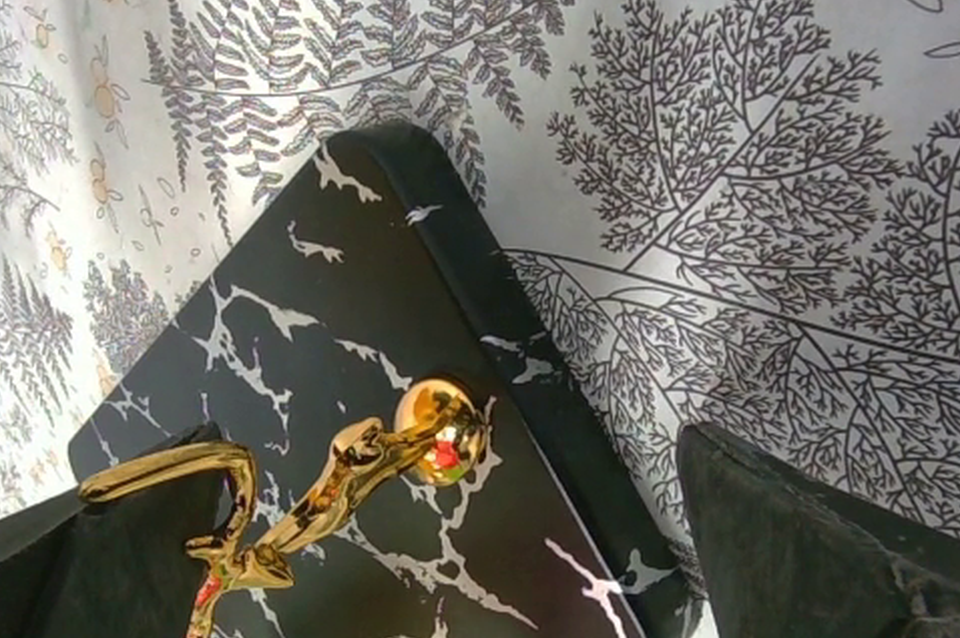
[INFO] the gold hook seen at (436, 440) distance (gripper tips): 0.9 inches
